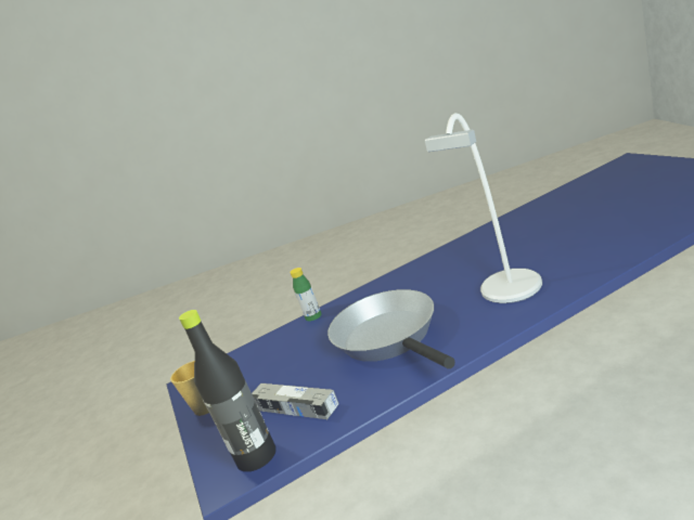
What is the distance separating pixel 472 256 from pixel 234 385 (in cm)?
77.5

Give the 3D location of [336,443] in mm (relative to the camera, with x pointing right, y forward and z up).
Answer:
(-18, 990, -320)

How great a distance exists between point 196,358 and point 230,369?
0.057 meters

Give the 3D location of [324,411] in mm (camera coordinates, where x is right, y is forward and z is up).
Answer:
(-41, 1044, -278)

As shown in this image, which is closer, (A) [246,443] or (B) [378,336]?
(A) [246,443]

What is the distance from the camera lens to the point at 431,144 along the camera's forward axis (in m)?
1.064

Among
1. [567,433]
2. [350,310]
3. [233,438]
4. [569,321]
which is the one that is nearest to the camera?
[233,438]

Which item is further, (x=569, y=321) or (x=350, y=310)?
(x=569, y=321)

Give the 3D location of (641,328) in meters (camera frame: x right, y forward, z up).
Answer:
(1.025, 1.979, -0.240)

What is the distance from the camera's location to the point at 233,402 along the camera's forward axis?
3.069 ft

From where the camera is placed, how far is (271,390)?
1132 millimetres

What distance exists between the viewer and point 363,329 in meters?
1.299

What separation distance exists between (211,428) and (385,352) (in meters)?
0.380

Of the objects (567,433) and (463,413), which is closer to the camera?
(567,433)

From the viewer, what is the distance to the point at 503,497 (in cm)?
152.7

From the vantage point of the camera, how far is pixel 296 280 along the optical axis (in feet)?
4.573

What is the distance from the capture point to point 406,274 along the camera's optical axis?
4.923 ft

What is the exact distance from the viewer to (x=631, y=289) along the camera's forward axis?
2207 mm

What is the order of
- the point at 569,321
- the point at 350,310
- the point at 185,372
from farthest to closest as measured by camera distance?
the point at 569,321
the point at 350,310
the point at 185,372

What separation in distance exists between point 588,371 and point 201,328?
1429mm

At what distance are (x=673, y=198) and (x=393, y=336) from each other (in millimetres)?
802

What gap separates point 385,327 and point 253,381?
31.7 centimetres

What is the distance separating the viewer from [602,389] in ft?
5.822
